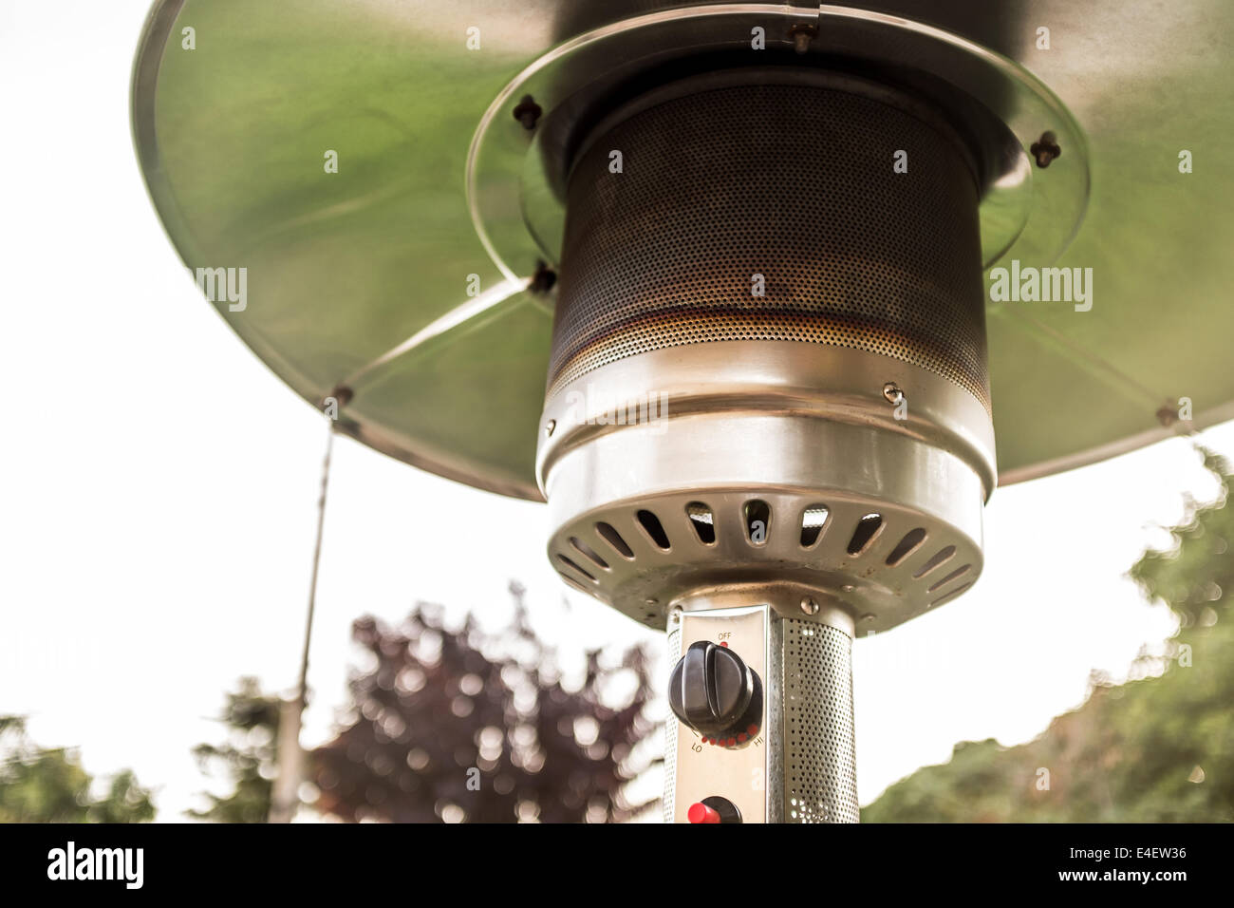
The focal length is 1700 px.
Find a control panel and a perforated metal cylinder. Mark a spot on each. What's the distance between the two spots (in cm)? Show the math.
Control panel: pixel (720, 717), depth ≈ 91.8 cm
Perforated metal cylinder: pixel (772, 230), depth ≈ 95.2 cm
Gap across the image ≈ 26.9 cm
Depth gap = 95.2 - 91.8 = 3.4 cm
Straight-line distance = √(gap across the image² + depth gap²) = √(26.9² + 3.4²) = 27.1 cm
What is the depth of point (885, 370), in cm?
92.6
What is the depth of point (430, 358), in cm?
118.9
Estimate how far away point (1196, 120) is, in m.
0.964
